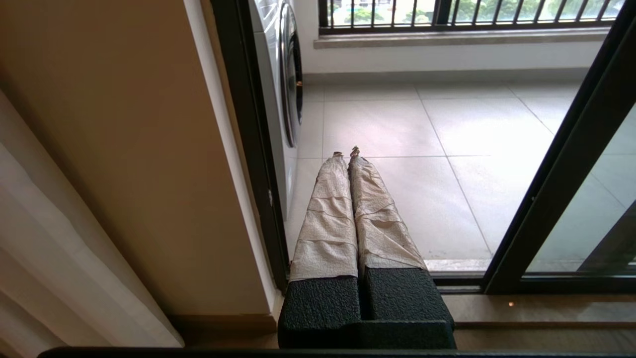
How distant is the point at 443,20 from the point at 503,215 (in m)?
1.484

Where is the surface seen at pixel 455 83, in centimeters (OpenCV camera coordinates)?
(88.1, -64.6, 205.3)

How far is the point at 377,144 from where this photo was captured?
1651 millimetres

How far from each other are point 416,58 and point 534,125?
83.0 cm

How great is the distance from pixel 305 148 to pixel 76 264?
1.307m

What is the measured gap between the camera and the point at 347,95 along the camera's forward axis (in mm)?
2030

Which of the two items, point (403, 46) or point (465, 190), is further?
point (403, 46)

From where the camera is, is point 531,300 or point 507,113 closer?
point 531,300

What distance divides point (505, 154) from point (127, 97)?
5.312 feet

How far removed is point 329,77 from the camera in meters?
2.201

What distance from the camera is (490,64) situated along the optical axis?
214.3 cm

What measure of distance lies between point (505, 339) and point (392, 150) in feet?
3.111

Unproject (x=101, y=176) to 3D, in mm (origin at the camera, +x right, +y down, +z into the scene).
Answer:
(-316, -11, 462)

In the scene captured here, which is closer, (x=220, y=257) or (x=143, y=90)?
(x=143, y=90)

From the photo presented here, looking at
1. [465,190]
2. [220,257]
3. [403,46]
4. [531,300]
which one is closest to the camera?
[220,257]

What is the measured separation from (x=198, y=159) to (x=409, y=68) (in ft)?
6.574

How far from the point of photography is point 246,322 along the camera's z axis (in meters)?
0.858

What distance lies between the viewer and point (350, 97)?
2.018 m

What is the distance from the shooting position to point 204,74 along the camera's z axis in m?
0.399

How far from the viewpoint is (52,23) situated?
333 mm

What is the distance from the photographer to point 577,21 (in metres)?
2.085

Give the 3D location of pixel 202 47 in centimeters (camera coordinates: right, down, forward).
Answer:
(-14.5, -17.0, 39.8)

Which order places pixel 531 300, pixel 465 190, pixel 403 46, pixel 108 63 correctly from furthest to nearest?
pixel 403 46 > pixel 465 190 > pixel 531 300 > pixel 108 63
